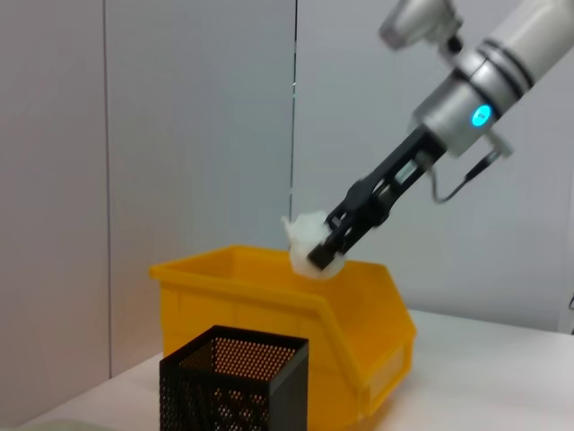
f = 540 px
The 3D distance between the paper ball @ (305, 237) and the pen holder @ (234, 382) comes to 20 centimetres.
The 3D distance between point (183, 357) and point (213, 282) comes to 13 centimetres.
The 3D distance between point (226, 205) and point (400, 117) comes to 30 centimetres.
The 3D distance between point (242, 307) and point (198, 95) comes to 29 centimetres.
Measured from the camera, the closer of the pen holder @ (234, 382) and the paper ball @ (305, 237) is the pen holder.
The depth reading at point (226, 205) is 73 centimetres.
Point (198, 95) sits 65 centimetres from the camera.
